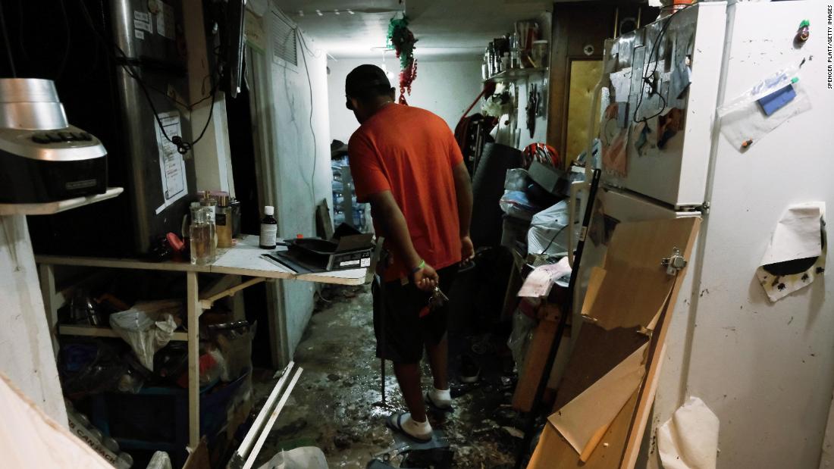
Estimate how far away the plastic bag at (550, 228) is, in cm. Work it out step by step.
Edges: (560, 201), (559, 256)
Physical size ≈ 30.6 cm
Apparent size = √((560 − 559)² + (256 − 201)²) = 55 px
Focal length ≈ 490 px
Distance from the camera = focal length × physical size ÷ apparent size = 490 × 30.6 ÷ 55 = 272.6 cm
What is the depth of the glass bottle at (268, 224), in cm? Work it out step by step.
Edges: (270, 205), (267, 248)
Physical size ≈ 17.6 cm
Apparent size = √((270 − 267)² + (248 − 205)²) = 43 px
Distance from the camera = focal length × physical size ÷ apparent size = 490 × 17.6 ÷ 43 = 200.6 cm
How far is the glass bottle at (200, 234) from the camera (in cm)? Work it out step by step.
Edges: (201, 205), (201, 265)
Physical size ≈ 21.2 cm
Apparent size = 265 − 205 = 60 px
Distance from the camera = focal length × physical size ÷ apparent size = 490 × 21.2 ÷ 60 = 173.1 cm
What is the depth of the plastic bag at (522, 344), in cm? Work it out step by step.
Edges: (534, 318), (515, 372)
Physical size ≈ 28.5 cm
Apparent size = √((534 − 515)² + (372 − 318)²) = 57 px
Distance from the camera = focal length × physical size ÷ apparent size = 490 × 28.5 ÷ 57 = 245.0 cm
